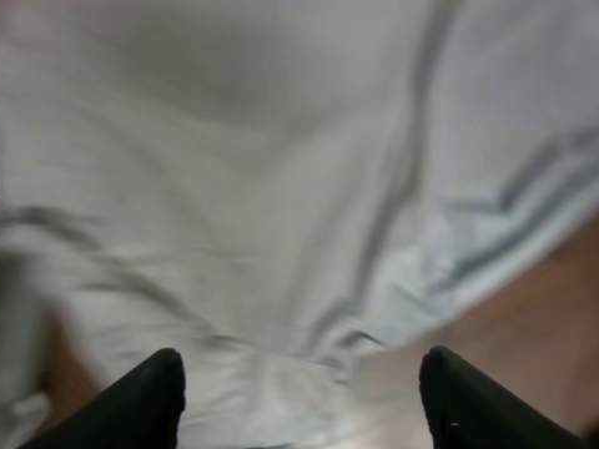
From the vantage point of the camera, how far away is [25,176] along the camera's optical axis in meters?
0.357

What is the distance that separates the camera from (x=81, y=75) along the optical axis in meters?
0.366

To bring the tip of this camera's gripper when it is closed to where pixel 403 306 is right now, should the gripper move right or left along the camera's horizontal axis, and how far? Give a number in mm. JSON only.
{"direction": "right", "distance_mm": 97}

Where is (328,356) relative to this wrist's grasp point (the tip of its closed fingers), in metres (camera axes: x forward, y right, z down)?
(0.275, 0.027, 0.087)

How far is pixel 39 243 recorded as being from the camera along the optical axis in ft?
1.174

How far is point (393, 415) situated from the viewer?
37.1 cm

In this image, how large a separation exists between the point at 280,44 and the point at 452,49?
166 millimetres

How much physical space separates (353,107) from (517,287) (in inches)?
9.09

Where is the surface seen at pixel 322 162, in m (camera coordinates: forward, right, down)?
(0.376, 0.021, -0.057)

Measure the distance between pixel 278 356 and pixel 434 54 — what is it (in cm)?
32.1

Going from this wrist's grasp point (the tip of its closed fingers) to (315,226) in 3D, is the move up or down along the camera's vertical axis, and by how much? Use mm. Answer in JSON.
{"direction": "up", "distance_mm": 32}

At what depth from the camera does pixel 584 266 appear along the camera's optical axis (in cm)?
38.6

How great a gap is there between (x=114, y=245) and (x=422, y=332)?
29.3cm

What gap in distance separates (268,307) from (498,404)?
0.314 m

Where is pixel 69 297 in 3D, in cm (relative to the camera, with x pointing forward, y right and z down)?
(36.1, -20.5, 6.5)

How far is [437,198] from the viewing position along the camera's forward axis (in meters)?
0.381

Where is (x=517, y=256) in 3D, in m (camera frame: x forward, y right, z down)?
(0.383, 0.208, 0.030)

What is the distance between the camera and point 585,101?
393 mm

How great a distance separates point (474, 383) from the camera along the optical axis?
0.237 feet

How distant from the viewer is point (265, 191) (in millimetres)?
372

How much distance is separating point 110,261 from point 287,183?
0.174 meters

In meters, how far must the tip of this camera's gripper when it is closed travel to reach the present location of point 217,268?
0.283
